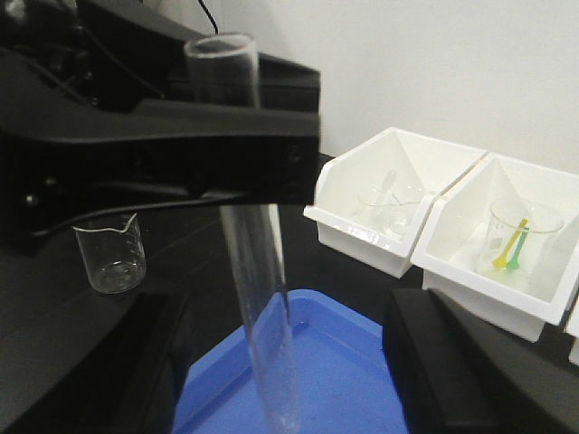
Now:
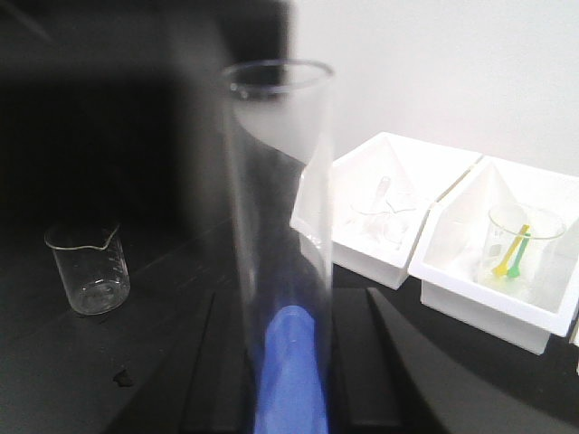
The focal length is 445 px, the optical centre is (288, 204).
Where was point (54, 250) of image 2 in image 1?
[77, 231]
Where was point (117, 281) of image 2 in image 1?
[134, 263]
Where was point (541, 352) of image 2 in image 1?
[535, 339]
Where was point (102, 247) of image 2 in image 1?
[122, 230]
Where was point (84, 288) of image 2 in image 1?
[103, 269]
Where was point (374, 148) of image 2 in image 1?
[382, 142]
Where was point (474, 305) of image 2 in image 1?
[473, 294]
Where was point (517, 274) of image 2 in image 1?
[517, 266]
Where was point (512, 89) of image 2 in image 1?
[518, 87]
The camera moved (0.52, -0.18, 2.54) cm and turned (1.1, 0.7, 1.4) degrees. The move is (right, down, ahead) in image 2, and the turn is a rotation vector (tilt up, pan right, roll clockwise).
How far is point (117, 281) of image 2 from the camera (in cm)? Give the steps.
Same point in image 1: (134, 263)
Lens distortion: small
Corrected for the turn = (134, 263) rotated by (-1.1, -0.7, -1.4) degrees = (129, 276)
Shift in x = 129 − 117 = 12 px
Pixels from centre = 129 − 288 = -159 px
Depth = (focal length × move right − pixels from centre × move ahead) ÷ shift = (445 × 0.52 − (-159) × 2.54) ÷ 12 = (231.4 − (-403.86)) ÷ 12 = 635.26 ÷ 12 = 52.9 cm
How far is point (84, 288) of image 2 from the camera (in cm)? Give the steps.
Same point in image 1: (103, 269)
Lens distortion: small
Corrected for the turn = (103, 269) rotated by (-1.1, -0.7, -1.4) degrees = (98, 283)
Shift in x = 98 − 84 = 14 px
Pixels from centre = 98 − 288 = -190 px
Depth = (focal length × move right − pixels from centre × move ahead) ÷ shift = (445 × 0.52 − (-190) × 2.54) ÷ 14 = (231.4 − (-482.6)) ÷ 14 = 714 ÷ 14 = 51.0 cm
